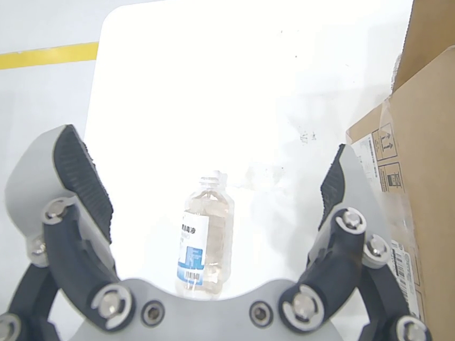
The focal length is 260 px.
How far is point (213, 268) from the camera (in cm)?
35.1
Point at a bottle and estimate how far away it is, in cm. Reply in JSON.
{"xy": [203, 269], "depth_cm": 33.8}
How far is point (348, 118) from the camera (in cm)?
39.2
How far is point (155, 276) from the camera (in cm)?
41.0
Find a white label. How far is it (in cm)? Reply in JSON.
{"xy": [193, 226], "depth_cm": 35.3}
